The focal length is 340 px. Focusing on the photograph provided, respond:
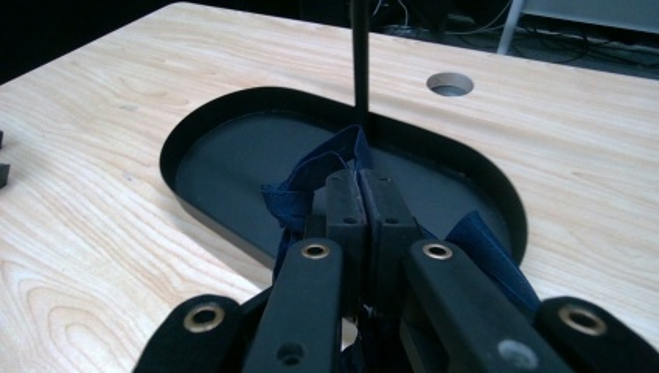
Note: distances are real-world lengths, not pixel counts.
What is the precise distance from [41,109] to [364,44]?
0.420 meters

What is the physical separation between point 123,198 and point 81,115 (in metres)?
0.176

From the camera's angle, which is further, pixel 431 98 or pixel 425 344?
pixel 431 98

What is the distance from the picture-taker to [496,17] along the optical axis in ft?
5.298

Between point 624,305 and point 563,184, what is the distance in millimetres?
96

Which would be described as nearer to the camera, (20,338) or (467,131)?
(20,338)

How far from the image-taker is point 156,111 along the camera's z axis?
385 millimetres

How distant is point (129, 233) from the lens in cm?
26.8

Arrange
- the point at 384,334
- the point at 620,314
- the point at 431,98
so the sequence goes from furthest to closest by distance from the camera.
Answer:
1. the point at 431,98
2. the point at 620,314
3. the point at 384,334

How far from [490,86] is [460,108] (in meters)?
0.051

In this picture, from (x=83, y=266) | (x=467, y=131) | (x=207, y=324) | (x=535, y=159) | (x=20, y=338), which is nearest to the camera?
(x=207, y=324)

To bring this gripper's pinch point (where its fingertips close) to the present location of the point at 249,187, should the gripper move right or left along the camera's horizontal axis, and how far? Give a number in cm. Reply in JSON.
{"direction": "left", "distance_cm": 7.6}

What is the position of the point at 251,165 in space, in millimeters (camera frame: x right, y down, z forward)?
(-70, -19, 305)

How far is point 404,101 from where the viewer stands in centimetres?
35.3

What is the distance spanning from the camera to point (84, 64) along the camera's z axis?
0.485 m

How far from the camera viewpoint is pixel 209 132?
343mm

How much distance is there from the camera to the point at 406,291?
7.6 centimetres

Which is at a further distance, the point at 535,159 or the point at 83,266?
the point at 535,159

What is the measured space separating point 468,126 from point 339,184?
0.257 m

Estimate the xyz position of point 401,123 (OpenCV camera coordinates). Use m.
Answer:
(0.060, -0.052, 0.279)

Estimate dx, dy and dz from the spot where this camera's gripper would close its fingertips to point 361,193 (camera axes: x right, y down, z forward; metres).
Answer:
(0.001, -0.004, -0.011)

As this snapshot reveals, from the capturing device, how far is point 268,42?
0.476 m

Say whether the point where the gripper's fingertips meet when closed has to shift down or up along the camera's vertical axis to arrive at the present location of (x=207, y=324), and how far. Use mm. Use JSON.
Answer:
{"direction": "down", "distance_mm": 17}

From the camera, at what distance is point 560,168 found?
27.2 cm

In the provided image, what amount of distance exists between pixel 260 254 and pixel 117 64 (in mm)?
423

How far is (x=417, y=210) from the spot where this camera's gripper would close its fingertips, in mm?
153

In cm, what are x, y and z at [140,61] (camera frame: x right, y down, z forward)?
(-26.7, -17.7, 47.6)
